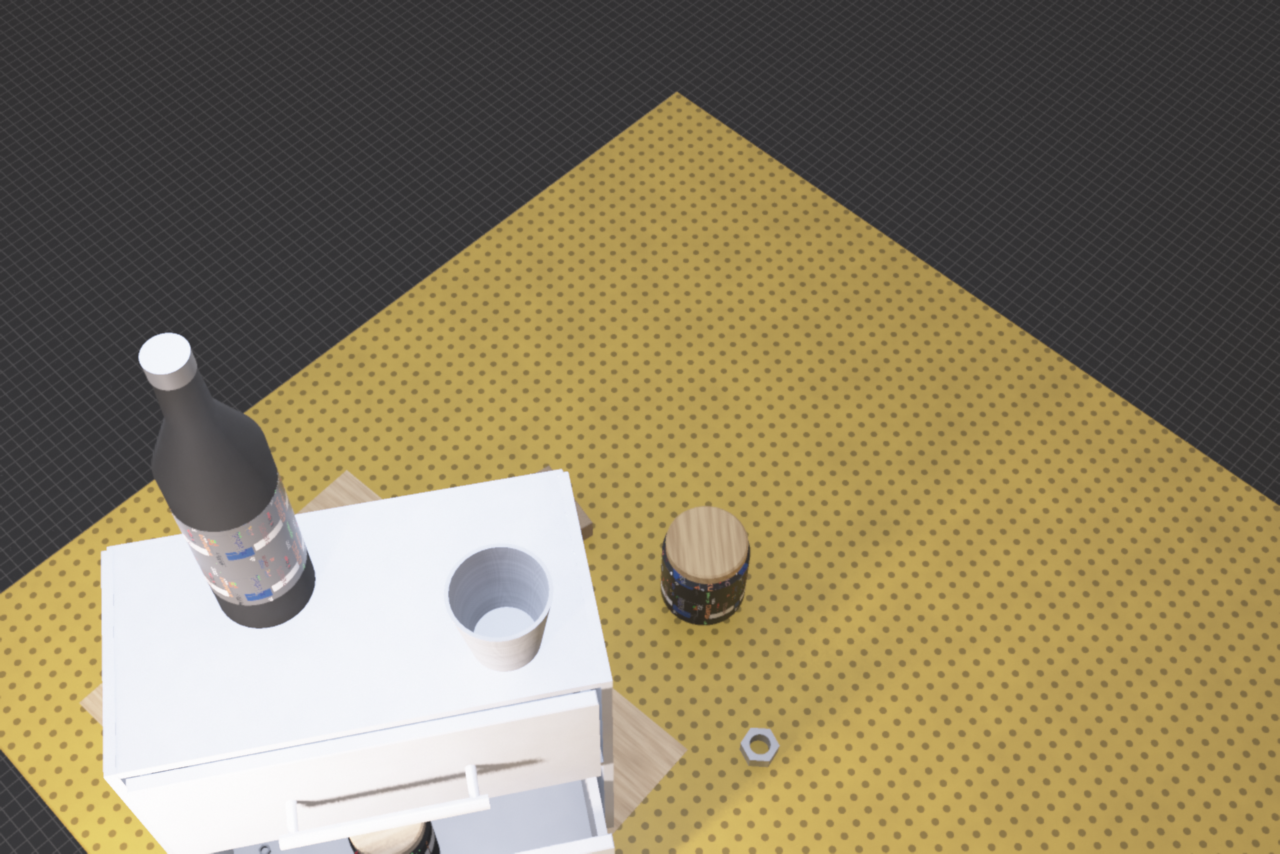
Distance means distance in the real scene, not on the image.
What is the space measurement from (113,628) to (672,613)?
574mm

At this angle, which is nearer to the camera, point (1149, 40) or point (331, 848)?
point (331, 848)

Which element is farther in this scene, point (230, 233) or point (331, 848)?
point (230, 233)

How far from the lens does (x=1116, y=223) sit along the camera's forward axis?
2.89m

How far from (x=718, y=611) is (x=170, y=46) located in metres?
2.21

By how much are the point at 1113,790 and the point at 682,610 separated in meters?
0.44

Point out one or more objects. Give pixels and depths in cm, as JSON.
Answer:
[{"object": "bottle", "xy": [226, 494], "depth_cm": 96.0}, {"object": "jar", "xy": [704, 565], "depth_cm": 141.3}]

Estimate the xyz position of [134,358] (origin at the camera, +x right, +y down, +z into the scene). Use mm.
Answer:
(-919, -124, 2685)

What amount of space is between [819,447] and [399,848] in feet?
2.09

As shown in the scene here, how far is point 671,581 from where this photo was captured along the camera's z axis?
1441 mm

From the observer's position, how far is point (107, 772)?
105.2 cm

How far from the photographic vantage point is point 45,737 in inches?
55.95

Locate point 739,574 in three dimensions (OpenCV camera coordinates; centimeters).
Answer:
(9.6, 14.3, 142.9)

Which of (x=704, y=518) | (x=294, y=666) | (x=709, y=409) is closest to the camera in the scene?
(x=294, y=666)

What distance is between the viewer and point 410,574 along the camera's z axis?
1.14m

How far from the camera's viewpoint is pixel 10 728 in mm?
1426

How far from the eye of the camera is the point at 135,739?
3.499ft

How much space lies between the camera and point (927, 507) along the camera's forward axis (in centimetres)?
157.1
